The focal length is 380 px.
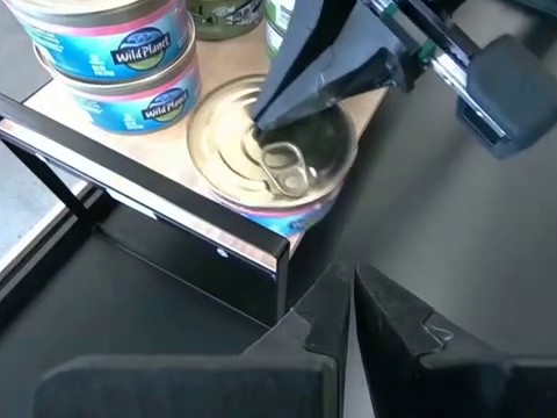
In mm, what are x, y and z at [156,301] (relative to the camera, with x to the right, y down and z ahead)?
(-109, 83, 349)

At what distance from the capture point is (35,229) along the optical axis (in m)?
0.36

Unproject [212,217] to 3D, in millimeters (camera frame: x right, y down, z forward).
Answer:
(-32, 4, 191)

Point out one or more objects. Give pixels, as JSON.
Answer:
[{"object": "pull ring", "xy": [283, 168]}]

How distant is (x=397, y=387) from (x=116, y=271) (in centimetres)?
34.3

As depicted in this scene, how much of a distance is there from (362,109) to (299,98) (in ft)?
0.33

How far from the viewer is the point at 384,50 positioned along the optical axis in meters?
0.15

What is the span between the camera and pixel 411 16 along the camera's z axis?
154mm

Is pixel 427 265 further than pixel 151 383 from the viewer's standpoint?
Yes

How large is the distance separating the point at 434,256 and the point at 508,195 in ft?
0.41

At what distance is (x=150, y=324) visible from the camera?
0.34 m

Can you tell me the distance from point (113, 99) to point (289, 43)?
103 millimetres

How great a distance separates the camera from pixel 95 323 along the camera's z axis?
340 mm

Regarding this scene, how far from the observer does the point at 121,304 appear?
0.35 meters

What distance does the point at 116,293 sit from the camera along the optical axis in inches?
13.86

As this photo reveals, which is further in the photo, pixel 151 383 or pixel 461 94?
pixel 461 94

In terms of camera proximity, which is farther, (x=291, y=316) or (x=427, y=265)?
(x=427, y=265)

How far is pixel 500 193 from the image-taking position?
1.325 feet
